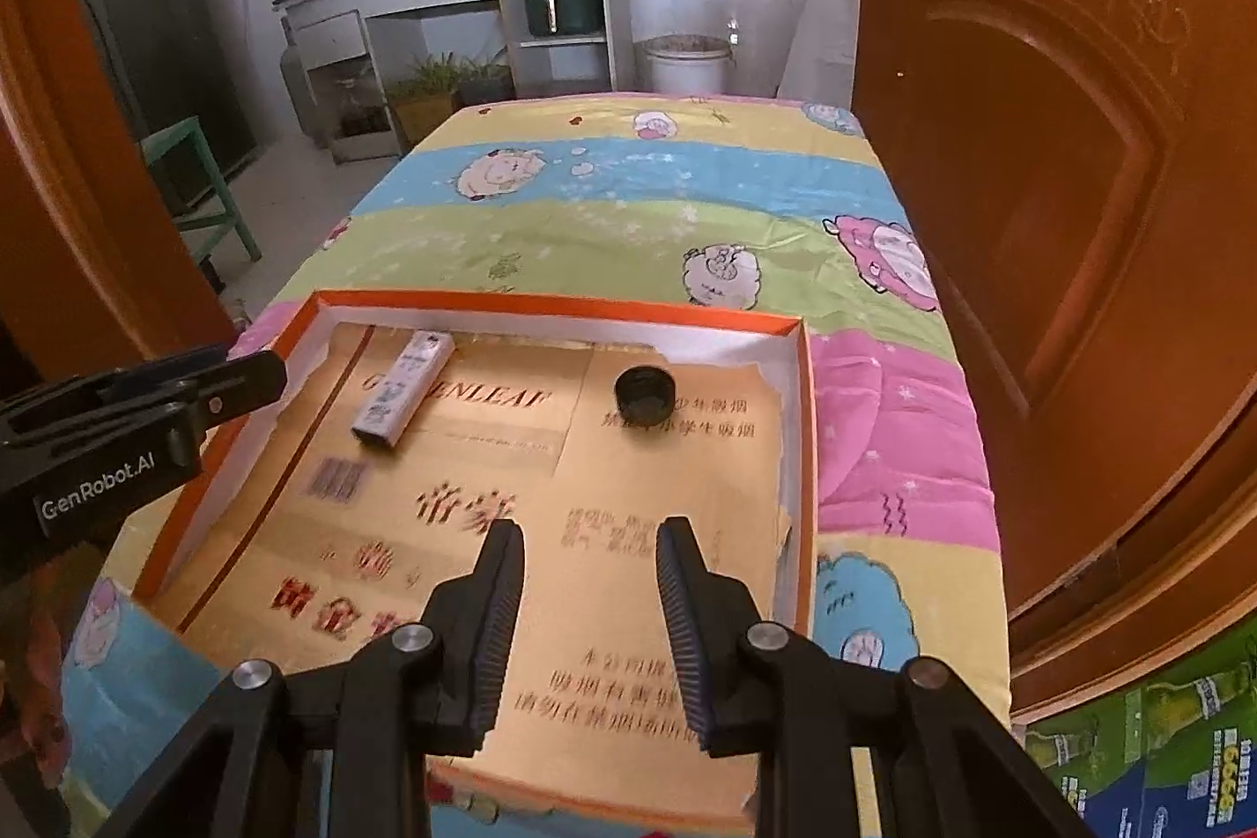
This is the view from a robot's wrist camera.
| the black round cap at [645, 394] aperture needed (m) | 0.030 |
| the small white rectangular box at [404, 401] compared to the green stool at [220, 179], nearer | small white rectangular box |
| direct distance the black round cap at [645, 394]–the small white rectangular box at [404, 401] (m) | 0.125 |
